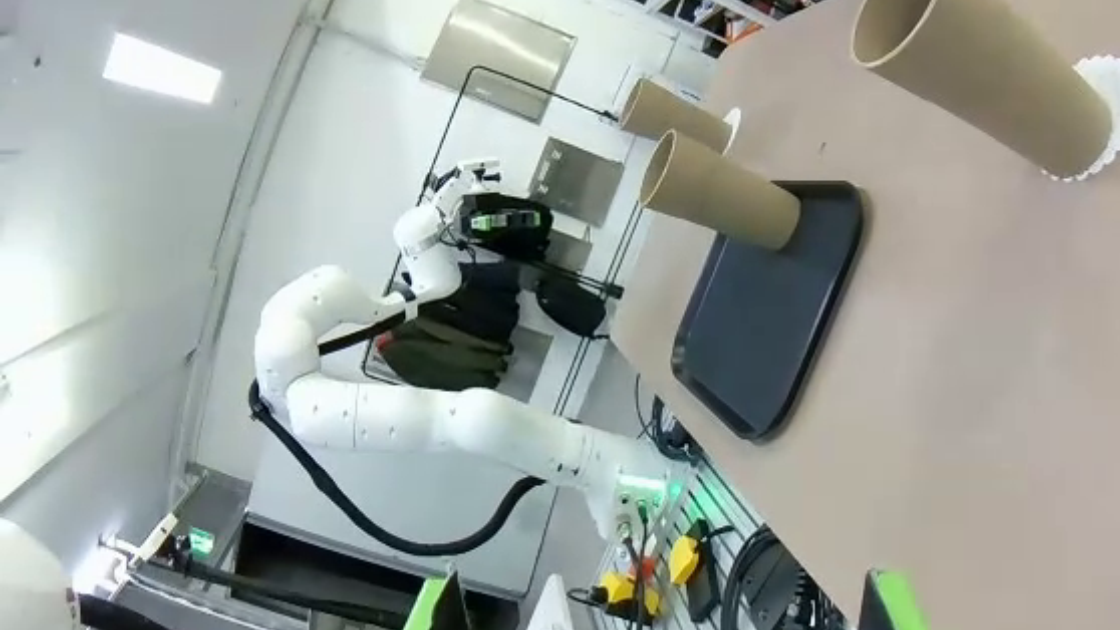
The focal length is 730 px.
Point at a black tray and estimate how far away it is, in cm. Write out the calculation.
Position in the image: (751, 332)
Edge pixels: (717, 414), (814, 180)
Apparent span = √((814 - 717)² + (414 - 180)²) = 253 px
True span ≈ 26.8 cm
Distance = focal length · true span / apparent span = 730 · 26.8 / 253 = 77.3 cm
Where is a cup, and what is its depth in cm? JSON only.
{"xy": [938, 35], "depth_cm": 32.0}
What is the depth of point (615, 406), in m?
4.17
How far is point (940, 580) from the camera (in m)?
0.42
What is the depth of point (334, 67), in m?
3.93
